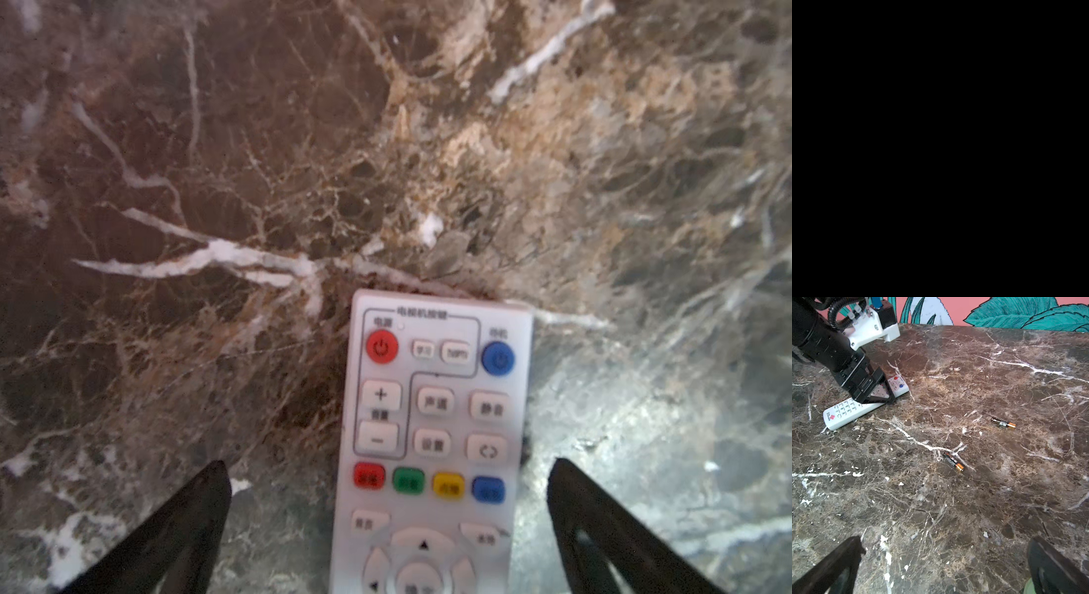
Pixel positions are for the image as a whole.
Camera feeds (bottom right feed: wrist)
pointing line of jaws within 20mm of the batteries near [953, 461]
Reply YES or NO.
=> NO
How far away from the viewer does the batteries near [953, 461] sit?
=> 277mm
